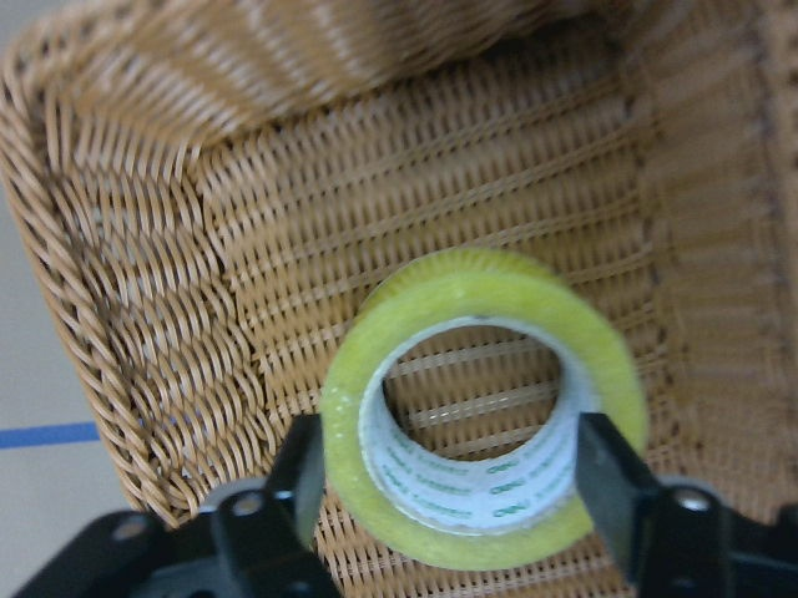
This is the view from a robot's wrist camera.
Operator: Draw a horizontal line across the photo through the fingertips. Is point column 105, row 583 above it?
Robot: no
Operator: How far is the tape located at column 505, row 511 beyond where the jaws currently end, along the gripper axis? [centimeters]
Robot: 4.7
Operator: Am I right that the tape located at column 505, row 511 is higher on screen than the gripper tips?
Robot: no
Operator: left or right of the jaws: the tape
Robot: right
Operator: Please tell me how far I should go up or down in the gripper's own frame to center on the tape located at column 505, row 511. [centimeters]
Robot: down by 5.1
